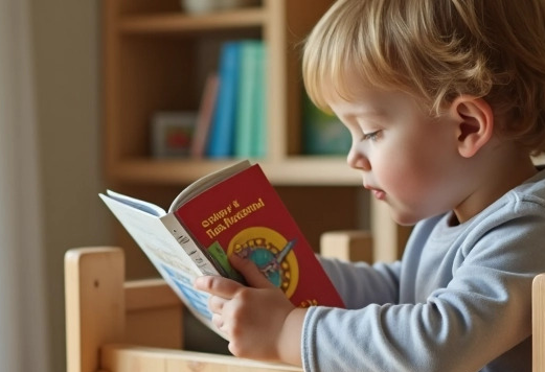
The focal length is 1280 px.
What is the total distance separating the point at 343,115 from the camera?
1.31 metres

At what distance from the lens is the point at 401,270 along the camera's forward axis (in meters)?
1.53

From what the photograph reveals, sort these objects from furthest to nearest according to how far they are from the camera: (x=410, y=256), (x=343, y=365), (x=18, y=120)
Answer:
(x=18, y=120), (x=410, y=256), (x=343, y=365)

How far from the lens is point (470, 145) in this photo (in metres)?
1.26

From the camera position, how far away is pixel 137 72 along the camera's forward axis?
3.10 metres

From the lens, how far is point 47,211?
2898 mm

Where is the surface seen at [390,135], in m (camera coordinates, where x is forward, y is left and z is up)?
(1.27, -0.12, 0.05)

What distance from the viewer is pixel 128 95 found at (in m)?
3.07

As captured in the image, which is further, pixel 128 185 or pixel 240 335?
pixel 128 185

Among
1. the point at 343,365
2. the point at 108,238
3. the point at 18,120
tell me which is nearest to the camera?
the point at 343,365

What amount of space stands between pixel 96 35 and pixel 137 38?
112 mm

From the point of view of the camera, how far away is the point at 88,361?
4.50ft

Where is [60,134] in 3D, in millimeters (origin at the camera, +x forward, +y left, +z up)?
(2935, 490, 120)

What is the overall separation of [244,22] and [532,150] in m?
1.57

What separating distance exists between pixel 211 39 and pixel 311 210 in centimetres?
58

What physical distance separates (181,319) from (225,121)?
4.46 ft

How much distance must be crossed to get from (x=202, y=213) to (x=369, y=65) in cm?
23

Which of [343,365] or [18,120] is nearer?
[343,365]

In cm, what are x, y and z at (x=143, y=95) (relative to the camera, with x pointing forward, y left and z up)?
(313, 32, 22)

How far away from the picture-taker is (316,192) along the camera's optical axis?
9.93 ft

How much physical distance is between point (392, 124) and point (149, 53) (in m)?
1.94

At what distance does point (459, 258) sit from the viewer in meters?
1.26

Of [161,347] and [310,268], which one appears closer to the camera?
[310,268]
